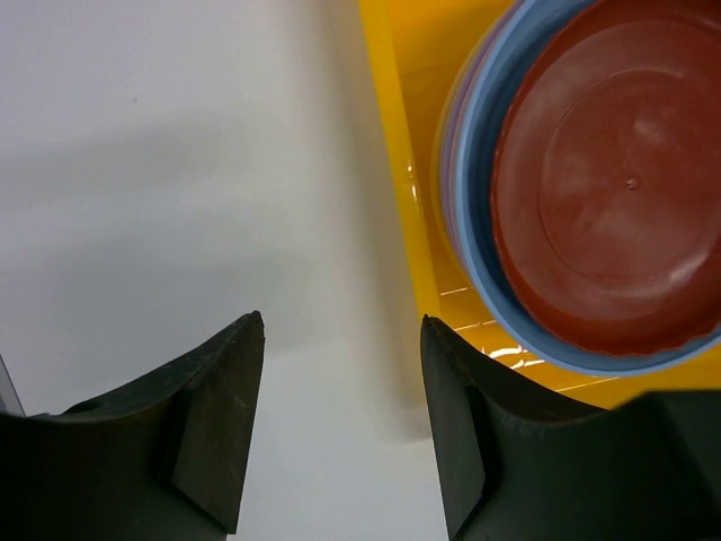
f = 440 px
Operator: Estimate the distance between the camera and the blue plate @ (471, 192). (Unit: m) Round it. Answer "None" if you can't see it.
Robot: 0.20 m.
Operator: Let me know the depth of the point at (623, 267). (Unit: m) Round it.
Robot: 0.23 m.
Operator: distance camera the point at (127, 517)
(Unit: m) Round it.
Robot: 0.07 m.
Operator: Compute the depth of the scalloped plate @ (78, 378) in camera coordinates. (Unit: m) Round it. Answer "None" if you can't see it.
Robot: None
